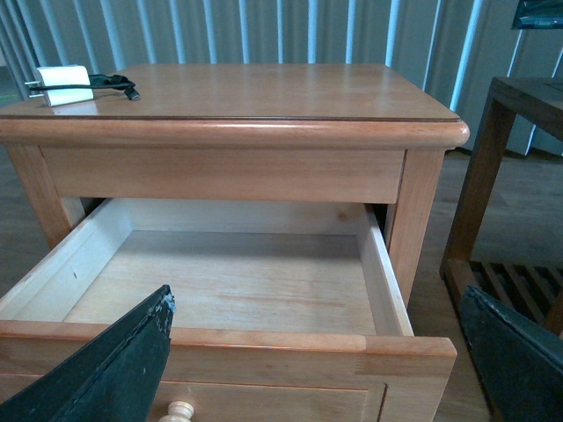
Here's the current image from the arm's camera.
[INFO] distance from camera to the drawer seen at (383,273): 33.0 cm
[INFO] the surface at (547,130) depth (from camera): 46.1 cm
[INFO] depth to the surface at (116,101): 39.1 cm
[INFO] estimated 3D distance, the surface at (256,298) to the drawer seen at (383,273): 14.8 cm
[INFO] 3D distance between the surface at (361,356) and the surface at (116,101): 36.4 cm
[INFO] far object the surface at (256,298) vs the surface at (335,22): the surface at (335,22)
